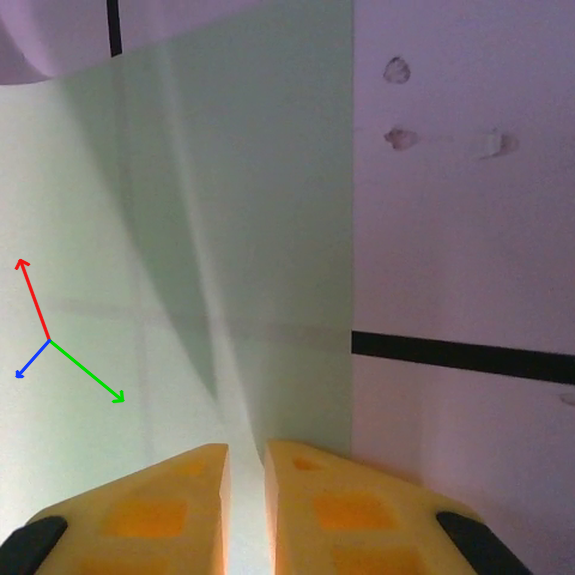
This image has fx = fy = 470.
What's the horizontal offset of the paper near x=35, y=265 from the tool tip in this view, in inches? Close to 2.4 inches to the left.
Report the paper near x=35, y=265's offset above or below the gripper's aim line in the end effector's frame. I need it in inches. Estimate: 0.7 inches up.
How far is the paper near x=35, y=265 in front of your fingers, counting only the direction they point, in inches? Close to 2.4 inches.
